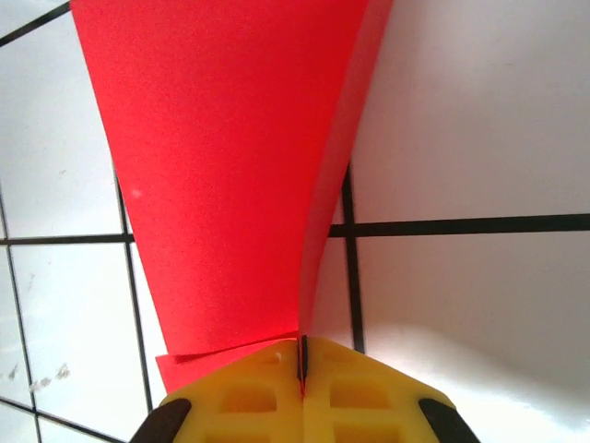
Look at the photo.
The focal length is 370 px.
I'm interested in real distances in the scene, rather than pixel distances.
What distance separates the point at (418, 389) from the point at (106, 289)?
Answer:
147 mm
how much deeper in the frame is the point at (134, 83) than the point at (543, 206)
Answer:
32 mm
what is distance of the point at (418, 389) to the camera
Answer:
65 mm
Distance, the point at (350, 341) to the point at (543, 206)?
Answer:
64 mm
From the camera, how far is the point at (106, 289)?
Answer:
165 mm
What's the z-distance of the point at (399, 337) from the camera?
Answer:
105 mm
